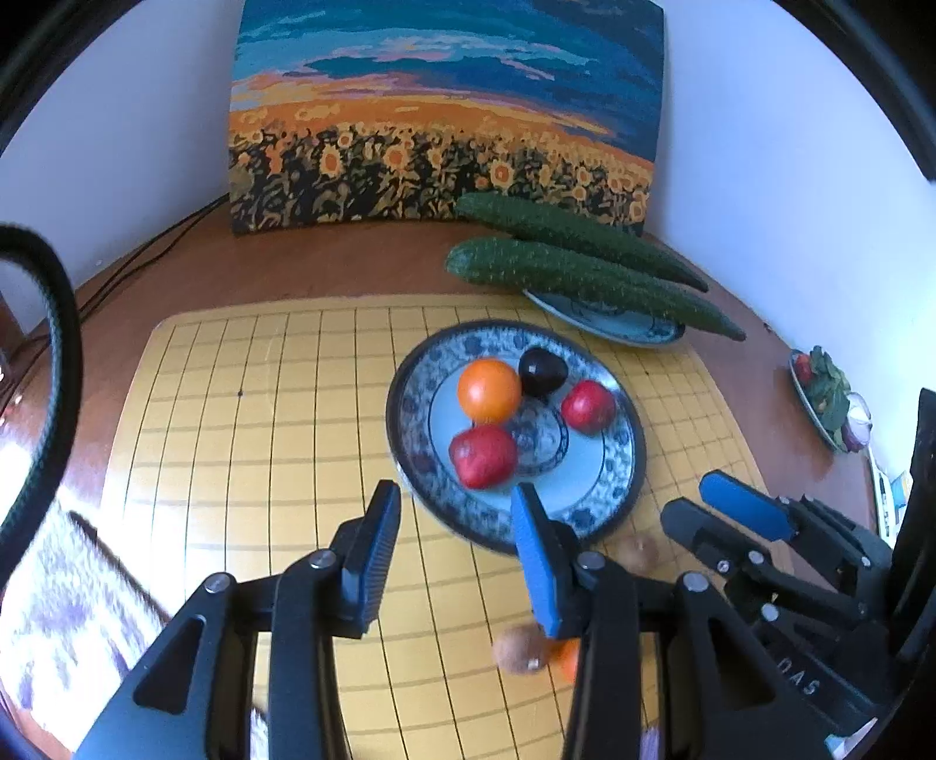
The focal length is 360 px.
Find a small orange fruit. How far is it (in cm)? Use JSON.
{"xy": [566, 659], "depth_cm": 12.4}
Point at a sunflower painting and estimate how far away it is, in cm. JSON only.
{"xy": [445, 117], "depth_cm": 27.3}
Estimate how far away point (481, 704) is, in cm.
11.4
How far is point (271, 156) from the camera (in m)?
0.25
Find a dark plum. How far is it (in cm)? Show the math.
Location: (542, 370)
Edge pixels: (528, 398), (551, 351)
Span in the image = sqrt((551 - 528)^2 + (398 - 351)^2) = 52 px
Physical span ≈ 3.0 cm
Depth = focal length * physical span / span in the image = 360 * 3.0 / 52 = 20.8 cm
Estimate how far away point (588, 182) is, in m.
0.35
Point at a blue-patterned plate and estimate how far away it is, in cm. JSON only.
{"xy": [609, 497], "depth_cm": 17.6}
